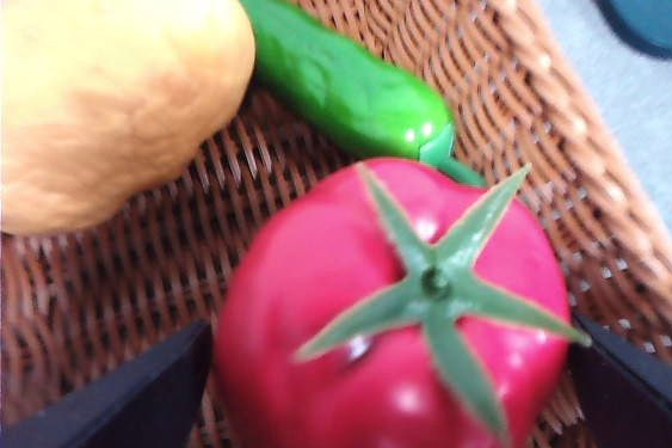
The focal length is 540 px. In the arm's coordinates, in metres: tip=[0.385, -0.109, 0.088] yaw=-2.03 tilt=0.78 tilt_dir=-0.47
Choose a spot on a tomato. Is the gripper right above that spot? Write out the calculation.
Tomato: pixel (389, 332)
Spot straight below the gripper: (395, 331)
Gap right in the image ≈ -0.001 m
Gap up in the image ≈ -0.004 m
Image right, in the arm's axes = (cos(yaw), sin(yaw)) = (cos(-2.03), sin(-2.03)) = (-0.443, -0.896)
Image up, in the arm's axes = (-sin(yaw), cos(yaw)) = (0.896, -0.443)
Move = gap right × image right + gap up × image up = -0.001 × (-0.443, -0.896) + (-0.004) × (0.896, -0.443) = (-0.003, 0.003) m
Target = tip + move = (0.385, -0.109) + (-0.003, 0.003) = (0.382, -0.106) m
Length of the move = √((-0.003)² + 0.003²) = 0.004 m
Lined up (within 0.02 m)? 0.004 < 0.02, so yes
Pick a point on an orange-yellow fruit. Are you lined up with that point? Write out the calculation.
Orange-yellow fruit: pixel (108, 81)
Spot straight below the gripper: (395, 331)
Gap right in the image ≈ -0.073 m
Gap up in the image ≈ 0.062 m
Image right, in the arm's axes = (cos(yaw), sin(yaw)) = (cos(-2.03), sin(-2.03)) = (-0.443, -0.896)
Image up, in the arm's axes = (-sin(yaw), cos(yaw)) = (0.896, -0.443)
Move = gap right × image right + gap up × image up = -0.073 × (-0.443, -0.896) + 0.062 × (0.896, -0.443) = (0.088, 0.038) m
Target = tip + move = (0.385, -0.109) + (0.088, 0.038) = (0.473, -0.071) m
Length of the move = √(0.088² + 0.038²) = 0.096 m
Lined up (within 0.02 m)? 0.096 ≥ 0.02, so no
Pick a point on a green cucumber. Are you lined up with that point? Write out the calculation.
Green cucumber: pixel (322, 77)
Spot straight below the gripper: (395, 331)
Gap right in the image ≈ -0.022 m
Gap up in the image ≈ 0.085 m
Image right, in the arm's axes = (cos(yaw), sin(yaw)) = (cos(-2.03), sin(-2.03)) = (-0.443, -0.896)
Image up, in the arm's axes = (-sin(yaw), cos(yaw)) = (0.896, -0.443)
Move = gap right × image right + gap up × image up = -0.022 × (-0.443, -0.896) + 0.085 × (0.896, -0.443) = (0.086, -0.018) m
Target = tip + move = (0.385, -0.109) + (0.086, -0.018) = (0.471, -0.127) m
Length of the move = √(0.086² + (-0.018)²) = 0.088 m
Lined up (within 0.02 m)? 0.088 ≥ 0.02, so no
